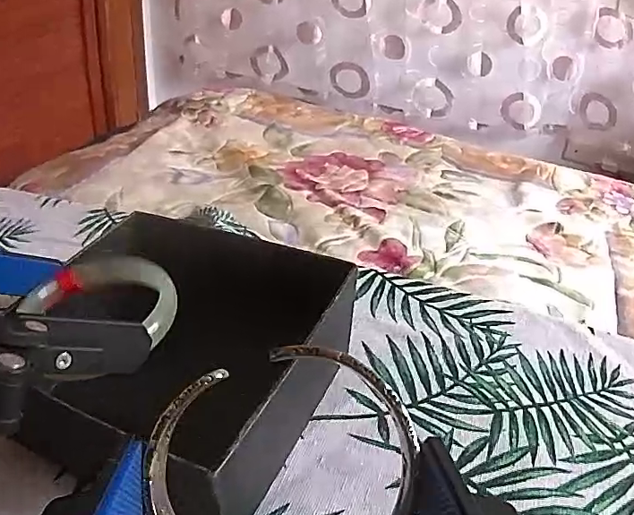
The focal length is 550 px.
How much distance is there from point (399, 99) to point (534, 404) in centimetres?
188.7

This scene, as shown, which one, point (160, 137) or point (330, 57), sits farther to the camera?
point (330, 57)

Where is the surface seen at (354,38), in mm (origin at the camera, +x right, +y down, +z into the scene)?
(145, -815, 1941)

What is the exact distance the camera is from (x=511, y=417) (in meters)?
0.246

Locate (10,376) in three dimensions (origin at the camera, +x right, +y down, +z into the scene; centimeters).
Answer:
(-7.1, 2.6, 11.1)

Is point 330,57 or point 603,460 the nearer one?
point 603,460

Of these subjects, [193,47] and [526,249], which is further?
[193,47]

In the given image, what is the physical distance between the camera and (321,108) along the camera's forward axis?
1.432 m

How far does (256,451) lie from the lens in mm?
181

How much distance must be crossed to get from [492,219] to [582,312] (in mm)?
295

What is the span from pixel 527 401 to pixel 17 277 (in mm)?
246

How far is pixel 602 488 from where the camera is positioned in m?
0.209

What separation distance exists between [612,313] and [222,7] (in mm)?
1846

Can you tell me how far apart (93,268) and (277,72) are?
201.5 centimetres

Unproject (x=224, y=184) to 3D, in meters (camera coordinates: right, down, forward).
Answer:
(-0.179, -0.142, 1.058)

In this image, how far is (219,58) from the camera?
7.027 feet

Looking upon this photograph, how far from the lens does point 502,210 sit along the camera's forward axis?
1.052 meters

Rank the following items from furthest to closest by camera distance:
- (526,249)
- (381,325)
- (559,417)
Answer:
(526,249) > (381,325) > (559,417)

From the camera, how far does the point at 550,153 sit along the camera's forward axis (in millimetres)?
1907

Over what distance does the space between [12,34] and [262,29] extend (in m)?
1.213

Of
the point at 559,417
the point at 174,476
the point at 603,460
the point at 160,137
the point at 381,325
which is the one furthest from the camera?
the point at 160,137

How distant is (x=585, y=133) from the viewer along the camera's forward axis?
1808 millimetres

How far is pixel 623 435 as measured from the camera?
234 mm
